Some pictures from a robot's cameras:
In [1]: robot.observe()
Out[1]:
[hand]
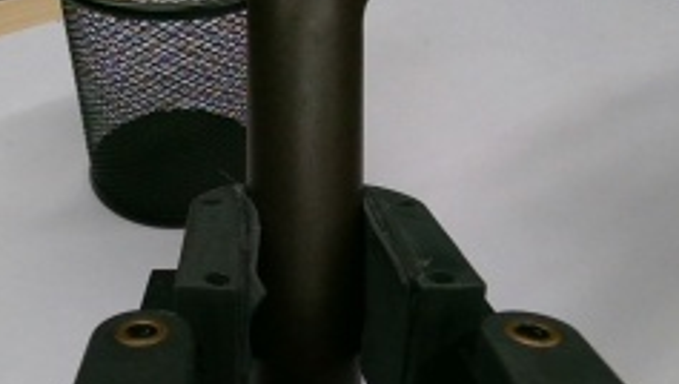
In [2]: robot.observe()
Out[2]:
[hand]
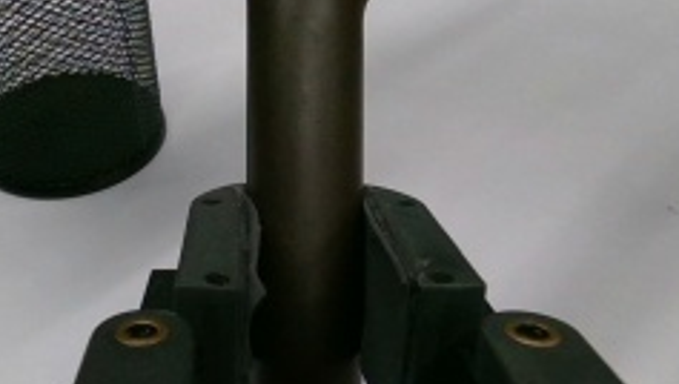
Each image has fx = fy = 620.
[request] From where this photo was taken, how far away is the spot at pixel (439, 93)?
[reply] 12.0 in
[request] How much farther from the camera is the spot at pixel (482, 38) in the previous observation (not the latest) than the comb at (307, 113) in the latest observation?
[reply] 13.3 in
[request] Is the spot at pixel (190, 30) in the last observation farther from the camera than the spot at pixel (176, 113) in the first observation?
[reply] yes
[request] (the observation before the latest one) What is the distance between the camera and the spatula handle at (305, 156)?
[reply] 3.3 in
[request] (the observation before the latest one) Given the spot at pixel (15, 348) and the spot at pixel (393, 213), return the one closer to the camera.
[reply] the spot at pixel (393, 213)
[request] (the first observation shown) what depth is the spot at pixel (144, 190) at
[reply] 9.7 in
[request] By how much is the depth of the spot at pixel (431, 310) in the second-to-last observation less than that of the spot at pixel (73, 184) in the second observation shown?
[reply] 6.1 in
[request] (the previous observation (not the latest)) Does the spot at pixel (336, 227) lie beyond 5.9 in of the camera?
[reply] no
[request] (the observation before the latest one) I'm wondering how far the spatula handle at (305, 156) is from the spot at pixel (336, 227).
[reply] 0.4 in
